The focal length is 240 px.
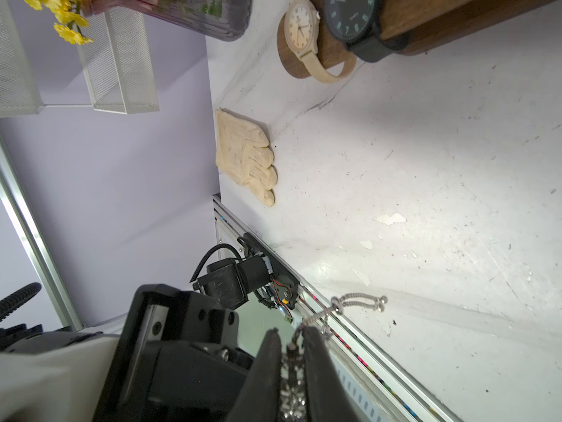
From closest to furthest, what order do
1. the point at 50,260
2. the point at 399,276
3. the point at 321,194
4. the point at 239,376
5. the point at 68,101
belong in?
the point at 239,376 < the point at 399,276 < the point at 321,194 < the point at 68,101 < the point at 50,260

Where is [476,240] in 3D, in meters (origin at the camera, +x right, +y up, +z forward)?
(0.164, -0.023, 0.192)

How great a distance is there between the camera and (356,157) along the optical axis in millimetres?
271

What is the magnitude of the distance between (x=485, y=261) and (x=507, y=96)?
0.390ft

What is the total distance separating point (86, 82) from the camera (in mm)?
457

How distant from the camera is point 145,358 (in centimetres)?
11.3

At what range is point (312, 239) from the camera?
37.6cm

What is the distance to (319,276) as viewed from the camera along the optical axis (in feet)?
1.256

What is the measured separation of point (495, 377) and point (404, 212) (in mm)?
154

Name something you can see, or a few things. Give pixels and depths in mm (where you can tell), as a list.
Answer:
- beige glove (246, 153): 470 mm
- black watch (351, 16): 144 mm
- thin chain (359, 298)

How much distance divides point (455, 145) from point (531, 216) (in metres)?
0.070

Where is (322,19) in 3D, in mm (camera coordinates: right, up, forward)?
(30, 127, 165)

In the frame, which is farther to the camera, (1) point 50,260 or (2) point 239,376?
(1) point 50,260

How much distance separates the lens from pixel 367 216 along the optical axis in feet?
0.910

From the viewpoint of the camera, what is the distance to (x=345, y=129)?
275 millimetres

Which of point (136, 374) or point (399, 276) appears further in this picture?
point (399, 276)

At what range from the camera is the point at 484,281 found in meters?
0.194

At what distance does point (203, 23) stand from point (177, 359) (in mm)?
420
